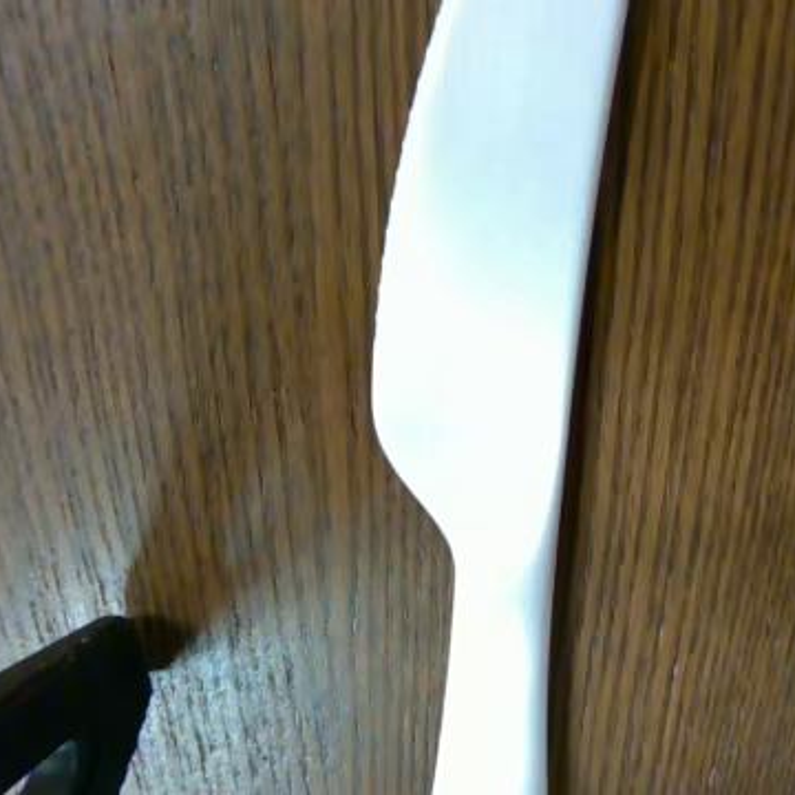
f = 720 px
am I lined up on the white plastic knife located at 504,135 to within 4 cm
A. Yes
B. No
B. No
